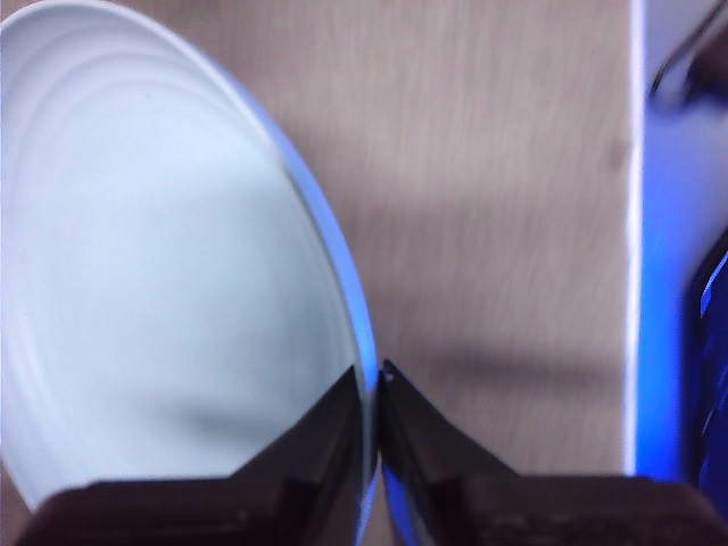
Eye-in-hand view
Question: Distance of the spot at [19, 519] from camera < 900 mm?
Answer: Yes

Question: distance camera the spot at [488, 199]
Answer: ~26 cm

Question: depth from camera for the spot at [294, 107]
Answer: ~32 cm

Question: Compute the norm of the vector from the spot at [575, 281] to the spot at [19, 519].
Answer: ~47 cm

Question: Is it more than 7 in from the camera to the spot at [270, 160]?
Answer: No

